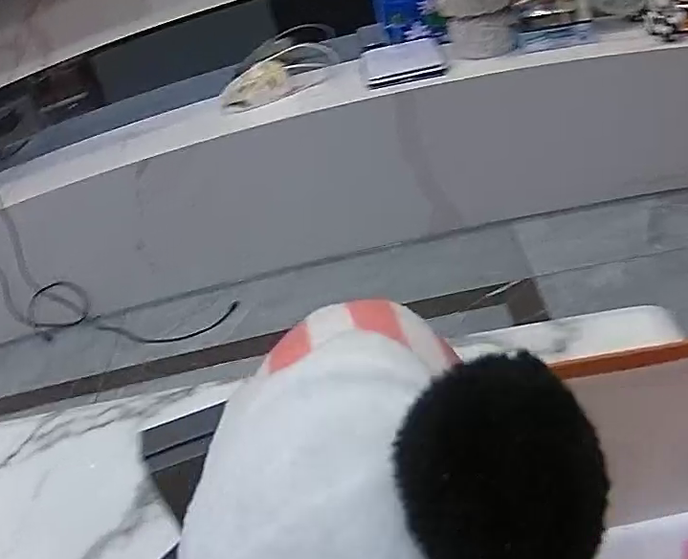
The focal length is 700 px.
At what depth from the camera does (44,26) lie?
135.3 centimetres

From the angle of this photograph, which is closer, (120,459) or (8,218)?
(120,459)

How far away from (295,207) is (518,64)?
0.48 meters

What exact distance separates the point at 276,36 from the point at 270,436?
4.781 ft

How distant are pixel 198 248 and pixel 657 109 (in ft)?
2.95

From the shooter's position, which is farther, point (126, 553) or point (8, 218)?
point (8, 218)

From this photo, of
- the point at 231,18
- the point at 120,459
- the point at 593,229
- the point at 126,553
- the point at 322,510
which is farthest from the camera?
the point at 231,18

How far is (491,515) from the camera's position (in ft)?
0.26

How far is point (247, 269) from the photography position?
138.8cm

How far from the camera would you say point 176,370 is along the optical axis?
1.22 m

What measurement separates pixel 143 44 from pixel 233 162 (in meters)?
0.40

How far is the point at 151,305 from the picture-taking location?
1.42 meters

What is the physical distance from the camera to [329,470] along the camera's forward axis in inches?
3.49

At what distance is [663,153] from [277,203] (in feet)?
2.40

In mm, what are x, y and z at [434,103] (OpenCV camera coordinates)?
(155, -307, 1222)

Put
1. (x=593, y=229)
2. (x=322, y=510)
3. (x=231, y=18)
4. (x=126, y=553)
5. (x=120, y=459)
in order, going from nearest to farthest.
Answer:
(x=322, y=510)
(x=126, y=553)
(x=120, y=459)
(x=593, y=229)
(x=231, y=18)

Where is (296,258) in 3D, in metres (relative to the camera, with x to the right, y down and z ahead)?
(-0.091, -0.040, 1.381)

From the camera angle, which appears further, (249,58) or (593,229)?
(249,58)

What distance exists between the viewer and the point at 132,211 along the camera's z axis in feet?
4.30

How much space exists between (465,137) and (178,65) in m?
0.63

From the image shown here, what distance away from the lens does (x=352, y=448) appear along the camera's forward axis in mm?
91

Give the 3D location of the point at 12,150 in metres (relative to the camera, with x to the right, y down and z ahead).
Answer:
(-0.726, -0.304, 1.461)

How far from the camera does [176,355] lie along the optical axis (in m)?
1.25
